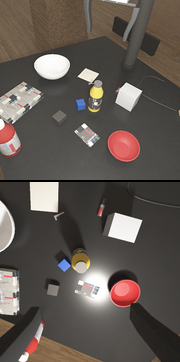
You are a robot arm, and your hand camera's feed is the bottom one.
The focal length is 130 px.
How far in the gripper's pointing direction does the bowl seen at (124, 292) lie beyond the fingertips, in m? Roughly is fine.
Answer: 0.34m.
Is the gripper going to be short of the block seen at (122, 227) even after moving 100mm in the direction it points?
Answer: Yes.
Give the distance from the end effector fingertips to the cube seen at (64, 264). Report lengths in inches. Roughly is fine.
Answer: 12in.
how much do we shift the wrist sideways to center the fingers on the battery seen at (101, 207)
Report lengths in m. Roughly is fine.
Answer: 0.06m right.
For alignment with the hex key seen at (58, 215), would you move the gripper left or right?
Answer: Left.
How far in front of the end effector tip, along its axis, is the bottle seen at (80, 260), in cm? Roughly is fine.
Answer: 20cm.
